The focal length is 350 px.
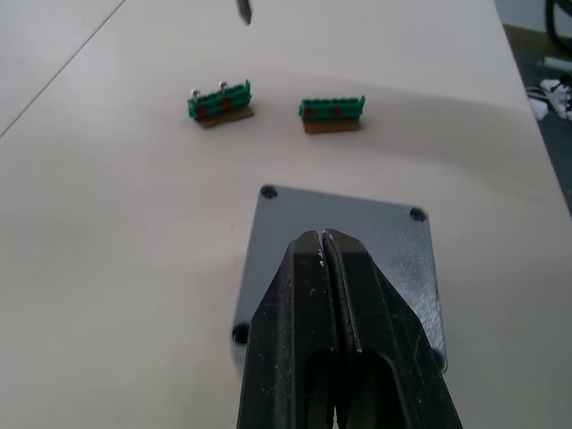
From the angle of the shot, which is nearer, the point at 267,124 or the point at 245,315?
the point at 245,315

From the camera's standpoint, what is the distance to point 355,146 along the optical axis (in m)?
0.243

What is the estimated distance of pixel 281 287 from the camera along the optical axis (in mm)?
70

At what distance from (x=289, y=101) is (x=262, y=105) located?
0.021 metres

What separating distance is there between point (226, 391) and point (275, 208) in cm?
7.9

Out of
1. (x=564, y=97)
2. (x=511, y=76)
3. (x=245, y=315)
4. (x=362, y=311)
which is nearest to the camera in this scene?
(x=362, y=311)

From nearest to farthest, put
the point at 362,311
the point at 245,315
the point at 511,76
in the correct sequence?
the point at 362,311 < the point at 245,315 < the point at 511,76

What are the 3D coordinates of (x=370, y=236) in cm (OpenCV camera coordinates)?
(3.4, 0.9, 14.1)

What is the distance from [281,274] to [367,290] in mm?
18

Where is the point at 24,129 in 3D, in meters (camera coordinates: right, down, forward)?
(-0.173, -0.056, 0.227)

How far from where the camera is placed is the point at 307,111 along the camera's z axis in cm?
23.8

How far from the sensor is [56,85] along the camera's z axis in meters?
0.253

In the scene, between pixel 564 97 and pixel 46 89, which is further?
pixel 564 97

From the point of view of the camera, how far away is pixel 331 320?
2.39 inches

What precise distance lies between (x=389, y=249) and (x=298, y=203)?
41 millimetres

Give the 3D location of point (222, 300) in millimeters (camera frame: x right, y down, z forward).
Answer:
(-30, 42, 168)

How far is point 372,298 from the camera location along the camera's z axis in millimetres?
64

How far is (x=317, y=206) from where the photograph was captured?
0.481 ft

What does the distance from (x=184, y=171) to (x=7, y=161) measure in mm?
107

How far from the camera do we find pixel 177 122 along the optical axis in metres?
0.242

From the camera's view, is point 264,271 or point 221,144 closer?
point 264,271

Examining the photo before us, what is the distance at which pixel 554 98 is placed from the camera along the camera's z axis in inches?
50.54

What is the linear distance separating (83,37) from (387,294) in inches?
13.12
